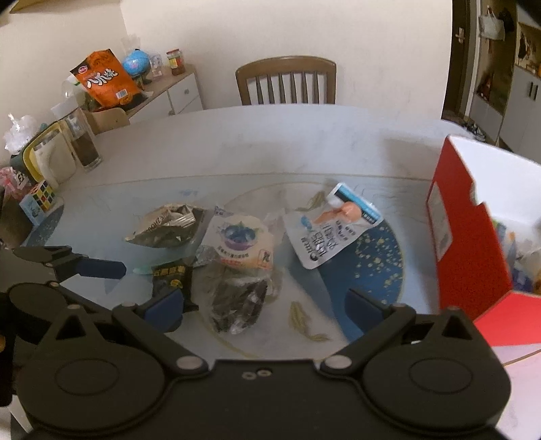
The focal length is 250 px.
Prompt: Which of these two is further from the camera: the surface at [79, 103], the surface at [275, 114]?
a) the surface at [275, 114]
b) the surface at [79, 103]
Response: b

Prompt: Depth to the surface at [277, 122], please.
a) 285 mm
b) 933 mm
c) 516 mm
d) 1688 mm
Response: c

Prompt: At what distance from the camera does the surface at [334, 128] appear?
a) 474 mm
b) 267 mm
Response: a

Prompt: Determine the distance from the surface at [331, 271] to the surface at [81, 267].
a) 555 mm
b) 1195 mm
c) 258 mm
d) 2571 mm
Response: c

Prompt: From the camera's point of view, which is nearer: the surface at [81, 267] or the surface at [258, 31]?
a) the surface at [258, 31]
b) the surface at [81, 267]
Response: b

